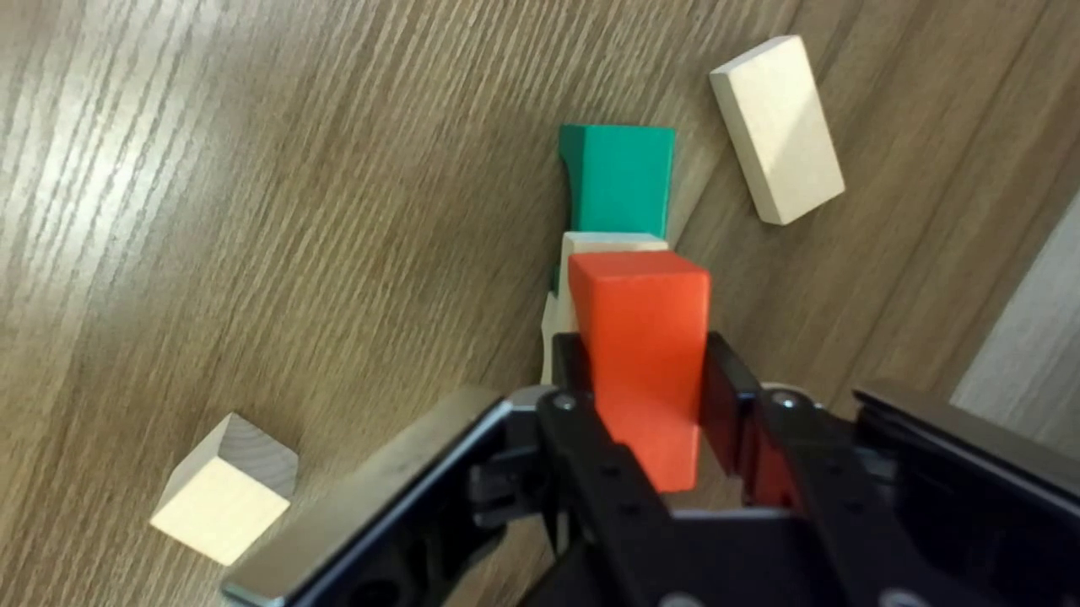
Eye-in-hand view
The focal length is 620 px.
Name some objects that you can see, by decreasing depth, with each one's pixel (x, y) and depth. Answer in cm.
- wooden block: [548, 329]; 22.5 cm
- wooden block: [767, 97]; 21.1 cm
- wooden block: [239, 480]; 19.6 cm
- green block: [619, 176]; 19.1 cm
- wooden block: [574, 243]; 18.7 cm
- wooden block: [643, 316]; 15.4 cm

